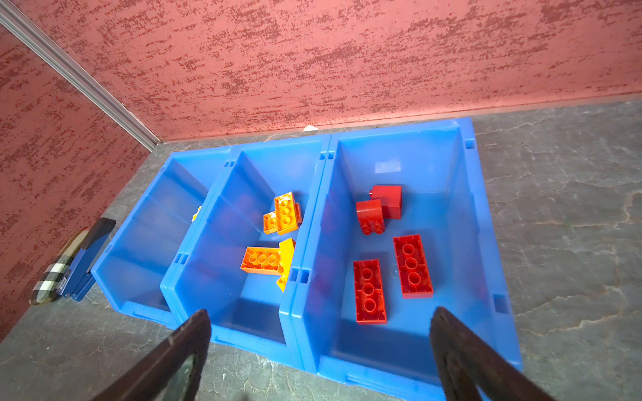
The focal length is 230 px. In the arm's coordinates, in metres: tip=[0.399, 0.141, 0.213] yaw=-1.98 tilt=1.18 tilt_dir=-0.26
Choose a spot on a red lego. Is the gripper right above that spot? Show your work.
Red lego: pixel (368, 286)
Spot straight below the gripper: (377, 363)
Offset right in the image ≈ 0.004 m
Offset up in the image ≈ 0.068 m
Image right, in the arm's axes = (cos(yaw), sin(yaw)) = (cos(-1.98), sin(-1.98)) = (-0.398, -0.917)
Image up, in the arm's axes = (-sin(yaw), cos(yaw)) = (0.917, -0.398)
Move = offset right × image right + offset up × image up = 0.004 × (-0.398, -0.917) + 0.068 × (0.917, -0.398) = (0.061, -0.031) m
Target = tip + move = (0.399, 0.141) + (0.061, -0.031) = (0.460, 0.110) m
Length of the move = √(0.061² + (-0.031)²) = 0.068 m
Lined up (within 0.02 m)? 0.068 ≥ 0.02, so no
